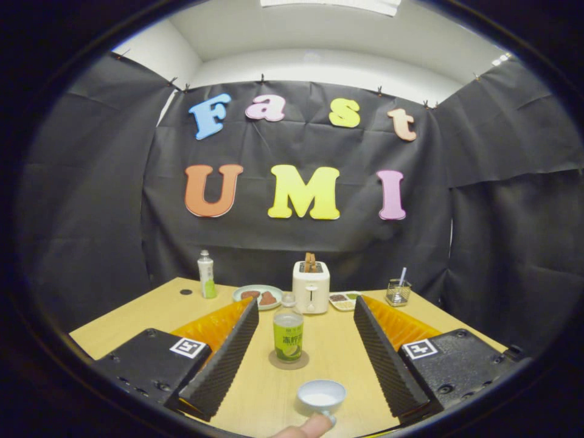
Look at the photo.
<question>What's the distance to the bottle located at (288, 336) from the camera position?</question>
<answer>327 mm</answer>
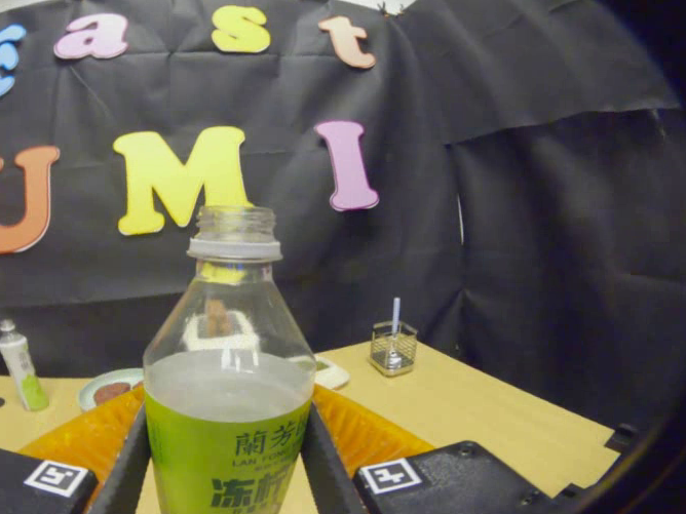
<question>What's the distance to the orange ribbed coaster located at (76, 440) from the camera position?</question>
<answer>64 mm</answer>
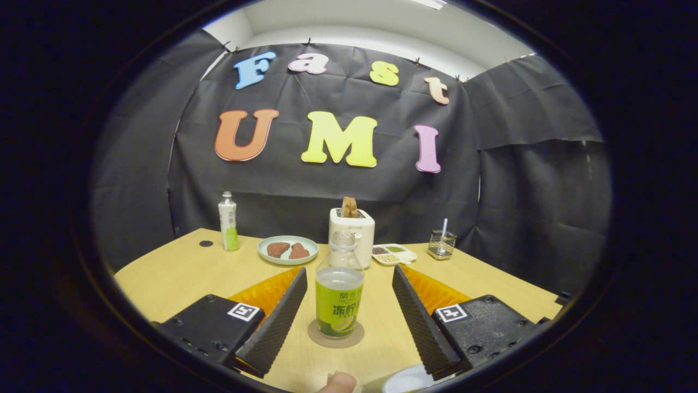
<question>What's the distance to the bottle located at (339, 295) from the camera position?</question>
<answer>166 mm</answer>
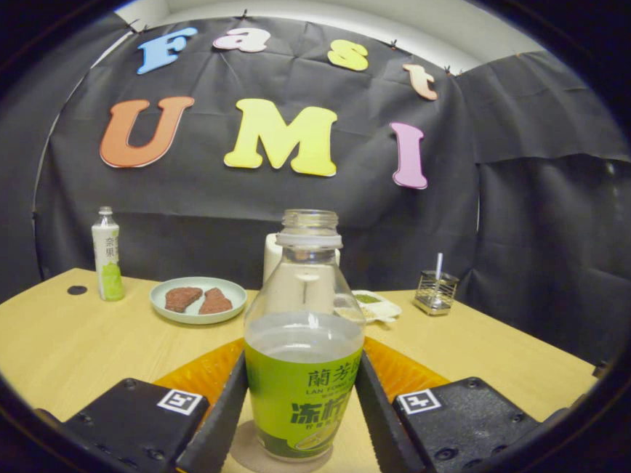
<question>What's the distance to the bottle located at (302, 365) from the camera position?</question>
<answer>84 mm</answer>
